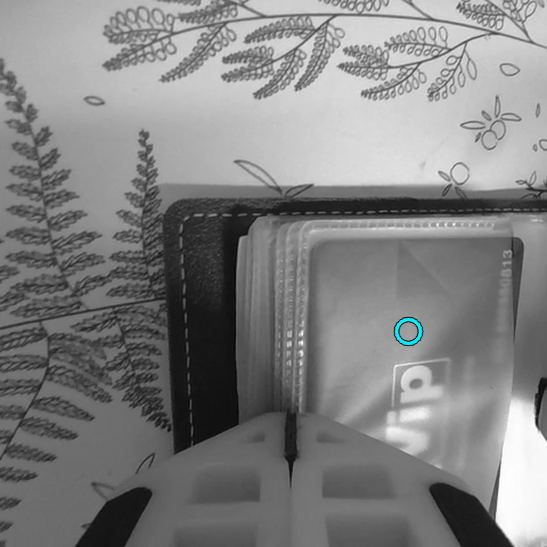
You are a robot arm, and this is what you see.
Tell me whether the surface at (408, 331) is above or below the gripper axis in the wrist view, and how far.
1.6 cm up
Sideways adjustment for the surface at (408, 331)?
2.8 cm right
